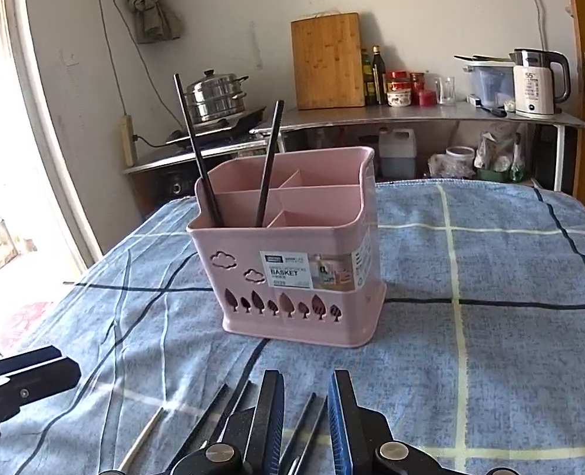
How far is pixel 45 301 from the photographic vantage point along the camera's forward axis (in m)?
2.022

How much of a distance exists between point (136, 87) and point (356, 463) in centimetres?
182.2

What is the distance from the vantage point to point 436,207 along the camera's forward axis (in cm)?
48.7

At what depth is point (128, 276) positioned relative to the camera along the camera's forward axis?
480mm

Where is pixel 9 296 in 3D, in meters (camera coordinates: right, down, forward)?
(-2.361, 0.384, 2.308)

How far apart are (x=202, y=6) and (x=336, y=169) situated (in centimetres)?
170.9

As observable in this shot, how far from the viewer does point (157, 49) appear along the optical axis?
163.5 cm

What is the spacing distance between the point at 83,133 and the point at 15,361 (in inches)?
55.29

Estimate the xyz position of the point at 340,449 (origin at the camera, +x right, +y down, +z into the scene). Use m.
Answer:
(0.012, 0.051, 0.076)

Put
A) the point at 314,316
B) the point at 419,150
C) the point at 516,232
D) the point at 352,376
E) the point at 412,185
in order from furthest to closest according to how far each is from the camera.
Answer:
1. the point at 419,150
2. the point at 412,185
3. the point at 516,232
4. the point at 314,316
5. the point at 352,376

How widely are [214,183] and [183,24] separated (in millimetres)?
1711

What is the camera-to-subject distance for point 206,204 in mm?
326

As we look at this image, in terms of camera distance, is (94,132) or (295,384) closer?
(295,384)

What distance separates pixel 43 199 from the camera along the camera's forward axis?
4.232 ft

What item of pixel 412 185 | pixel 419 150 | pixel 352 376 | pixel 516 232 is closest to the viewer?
pixel 352 376

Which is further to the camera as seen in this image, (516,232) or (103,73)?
(103,73)

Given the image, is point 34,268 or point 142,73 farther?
point 34,268

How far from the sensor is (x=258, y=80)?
165.0cm

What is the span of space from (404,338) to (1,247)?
4.341m

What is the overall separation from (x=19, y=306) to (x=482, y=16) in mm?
3293

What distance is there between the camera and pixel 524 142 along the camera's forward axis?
1.293m

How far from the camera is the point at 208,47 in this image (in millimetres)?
1622

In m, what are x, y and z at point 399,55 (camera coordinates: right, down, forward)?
(0.454, -0.817, 1.402)
